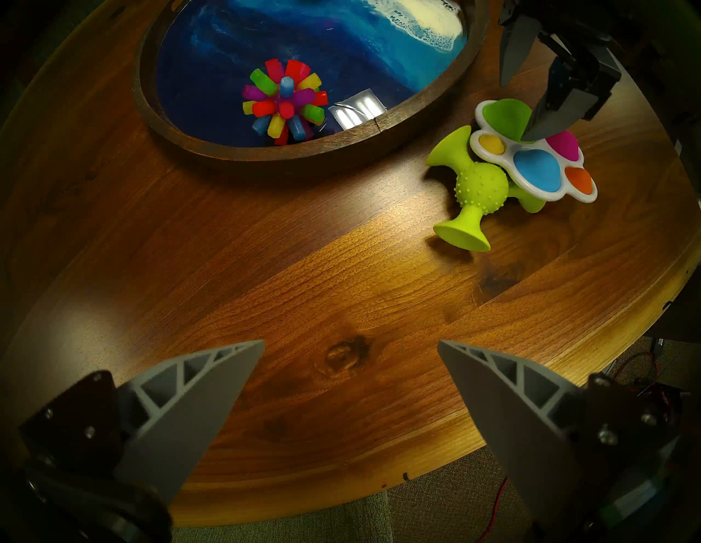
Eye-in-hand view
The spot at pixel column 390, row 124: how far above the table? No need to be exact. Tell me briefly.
Measured up from the table, the spot at pixel column 390, row 124 is at 2 inches.
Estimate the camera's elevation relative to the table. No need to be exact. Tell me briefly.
The lens's height over the table is 10 inches.
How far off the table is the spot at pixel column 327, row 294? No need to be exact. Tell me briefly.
The spot at pixel column 327, row 294 is 0 inches above the table.
